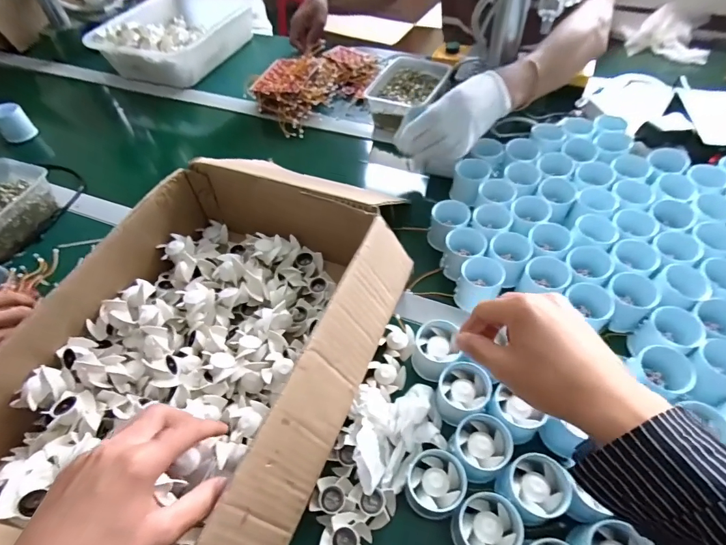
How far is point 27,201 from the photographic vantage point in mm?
628

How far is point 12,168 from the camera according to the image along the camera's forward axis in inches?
26.15

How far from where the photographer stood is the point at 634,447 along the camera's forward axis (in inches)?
8.85

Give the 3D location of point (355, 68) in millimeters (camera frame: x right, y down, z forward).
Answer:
(-15, -430, 890)

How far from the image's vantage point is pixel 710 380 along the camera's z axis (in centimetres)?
40.4

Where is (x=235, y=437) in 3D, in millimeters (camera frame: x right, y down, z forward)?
(-126, 163, 386)

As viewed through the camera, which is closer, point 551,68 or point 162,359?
point 162,359

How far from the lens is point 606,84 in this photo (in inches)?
32.88

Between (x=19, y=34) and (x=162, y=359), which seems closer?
(x=162, y=359)

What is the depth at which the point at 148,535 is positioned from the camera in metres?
0.25

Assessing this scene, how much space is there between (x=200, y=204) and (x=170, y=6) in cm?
83.8

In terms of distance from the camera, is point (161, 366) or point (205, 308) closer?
point (161, 366)

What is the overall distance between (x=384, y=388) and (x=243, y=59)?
0.95m

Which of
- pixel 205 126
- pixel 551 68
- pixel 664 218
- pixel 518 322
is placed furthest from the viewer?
pixel 205 126

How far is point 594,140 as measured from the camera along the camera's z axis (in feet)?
2.12

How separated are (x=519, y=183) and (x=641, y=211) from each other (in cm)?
16.1

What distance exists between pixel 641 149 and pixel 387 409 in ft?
1.88

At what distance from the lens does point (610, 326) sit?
0.48 m

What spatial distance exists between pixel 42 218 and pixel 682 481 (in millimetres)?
847

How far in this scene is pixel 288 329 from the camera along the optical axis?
18.54 inches

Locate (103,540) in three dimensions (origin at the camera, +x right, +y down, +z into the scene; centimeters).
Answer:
(-15.7, 16.2, 23.2)

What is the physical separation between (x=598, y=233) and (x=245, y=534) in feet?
1.73

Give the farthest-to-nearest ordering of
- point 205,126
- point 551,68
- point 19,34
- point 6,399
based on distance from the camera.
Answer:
point 19,34 > point 205,126 > point 551,68 > point 6,399
